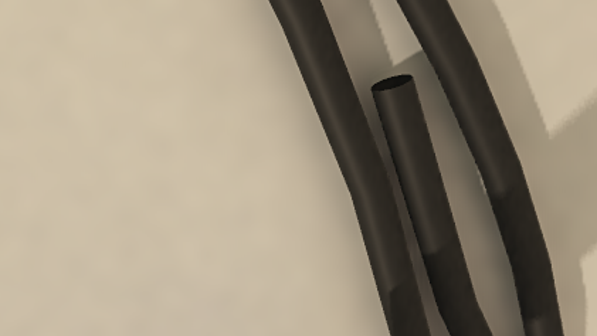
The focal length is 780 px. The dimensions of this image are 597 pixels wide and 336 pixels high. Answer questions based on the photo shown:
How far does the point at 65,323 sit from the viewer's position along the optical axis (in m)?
0.119

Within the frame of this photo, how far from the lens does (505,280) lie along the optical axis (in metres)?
0.137

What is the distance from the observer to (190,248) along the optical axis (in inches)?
4.76

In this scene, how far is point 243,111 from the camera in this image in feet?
0.385

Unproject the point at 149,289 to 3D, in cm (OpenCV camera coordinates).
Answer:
(-2.2, 1.8, 12.1)

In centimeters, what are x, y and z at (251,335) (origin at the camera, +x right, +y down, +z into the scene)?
(-0.7, 2.7, 12.7)

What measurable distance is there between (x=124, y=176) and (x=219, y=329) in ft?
0.096

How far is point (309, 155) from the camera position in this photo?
12.2cm

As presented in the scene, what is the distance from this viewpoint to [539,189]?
134 millimetres

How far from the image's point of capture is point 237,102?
11.7cm

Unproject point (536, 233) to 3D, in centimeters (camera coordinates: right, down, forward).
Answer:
(4.0, 1.1, 12.8)

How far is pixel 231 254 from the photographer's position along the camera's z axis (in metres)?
0.123

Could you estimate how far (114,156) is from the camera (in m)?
0.115
